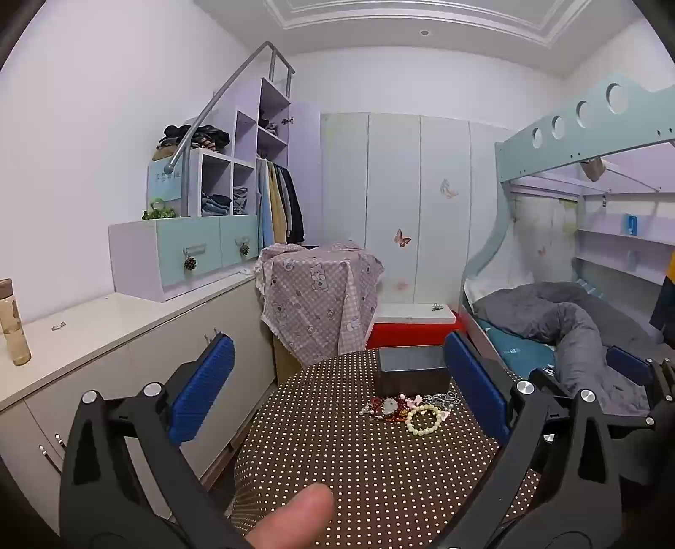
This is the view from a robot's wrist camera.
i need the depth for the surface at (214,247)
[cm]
I'd estimate 103.3 cm.
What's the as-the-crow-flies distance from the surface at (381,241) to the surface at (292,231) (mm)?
Looks like 640 mm.
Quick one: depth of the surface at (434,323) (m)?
That's 1.594 m.
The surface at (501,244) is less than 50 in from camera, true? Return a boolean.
false
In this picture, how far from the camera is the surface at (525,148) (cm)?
It's roughly 116.1 cm from the lens.
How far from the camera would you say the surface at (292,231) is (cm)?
Roughly 170.8 cm from the viewpoint.
